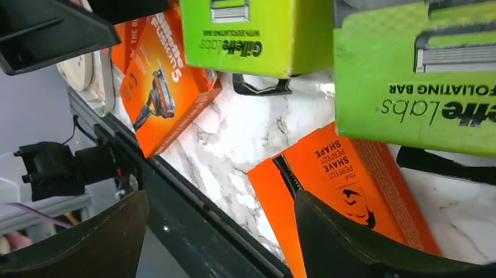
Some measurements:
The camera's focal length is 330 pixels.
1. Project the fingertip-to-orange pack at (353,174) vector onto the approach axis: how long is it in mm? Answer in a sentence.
The along-axis distance from the fingertips to the orange pack at (353,174) works out to 24 millimetres.
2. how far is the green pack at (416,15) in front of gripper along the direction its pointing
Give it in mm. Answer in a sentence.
For the fingertips to be even with the green pack at (416,15), the arm must advance 22 millimetres.
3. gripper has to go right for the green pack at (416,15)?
yes
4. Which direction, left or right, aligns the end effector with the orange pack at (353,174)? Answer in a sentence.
Relative to my fingers, the orange pack at (353,174) is on my right.
